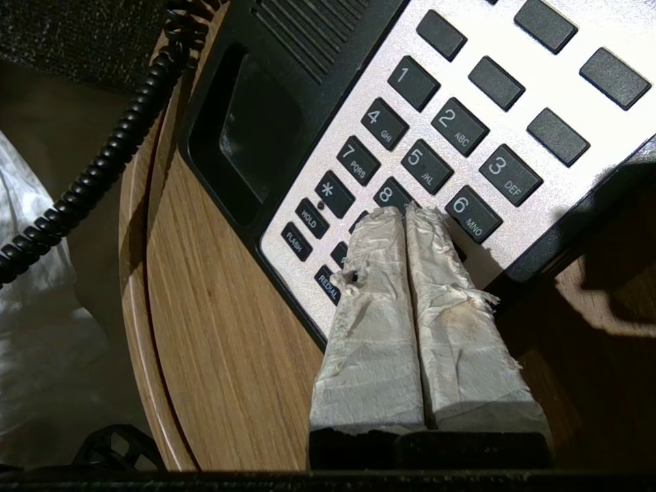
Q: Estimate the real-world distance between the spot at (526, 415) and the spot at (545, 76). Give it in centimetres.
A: approx. 8.5 cm
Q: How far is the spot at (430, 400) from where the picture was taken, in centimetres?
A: approx. 7.0 cm
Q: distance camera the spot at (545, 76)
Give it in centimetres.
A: approx. 10.8 cm
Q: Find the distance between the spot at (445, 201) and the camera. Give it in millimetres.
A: approx. 130 mm
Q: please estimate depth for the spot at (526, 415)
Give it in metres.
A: approx. 0.066 m
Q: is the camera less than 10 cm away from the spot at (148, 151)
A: no
